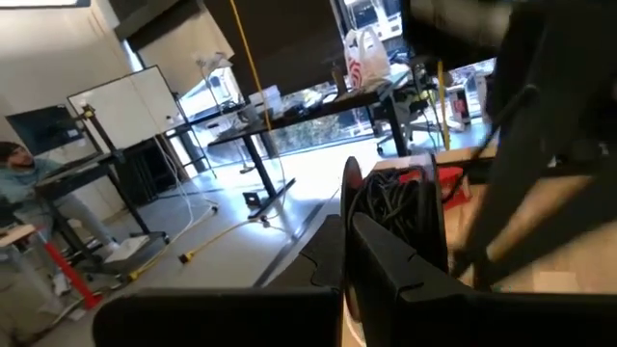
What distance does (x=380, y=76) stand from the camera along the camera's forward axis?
2.16m

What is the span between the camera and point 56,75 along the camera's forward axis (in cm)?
353.3

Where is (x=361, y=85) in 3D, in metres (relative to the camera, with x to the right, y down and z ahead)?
(0.343, -0.628, 2.145)

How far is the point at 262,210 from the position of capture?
2972 mm

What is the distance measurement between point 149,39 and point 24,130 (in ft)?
6.33

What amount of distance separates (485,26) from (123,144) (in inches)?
164.14

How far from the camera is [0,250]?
83.31 inches

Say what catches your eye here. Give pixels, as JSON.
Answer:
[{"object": "cords", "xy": [391, 197]}]

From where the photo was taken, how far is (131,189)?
12.720ft

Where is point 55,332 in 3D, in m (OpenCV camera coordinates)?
(-1.901, 1.157, 2.296)

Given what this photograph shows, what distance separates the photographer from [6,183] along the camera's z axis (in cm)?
255.4

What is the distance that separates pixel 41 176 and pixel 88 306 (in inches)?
44.76

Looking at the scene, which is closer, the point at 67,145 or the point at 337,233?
the point at 337,233

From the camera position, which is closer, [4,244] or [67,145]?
[4,244]

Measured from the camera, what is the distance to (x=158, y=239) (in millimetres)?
3047

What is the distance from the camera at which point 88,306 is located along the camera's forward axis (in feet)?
8.09

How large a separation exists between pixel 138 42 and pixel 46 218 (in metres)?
2.38

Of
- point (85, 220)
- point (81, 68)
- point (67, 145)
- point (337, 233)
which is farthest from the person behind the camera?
point (81, 68)
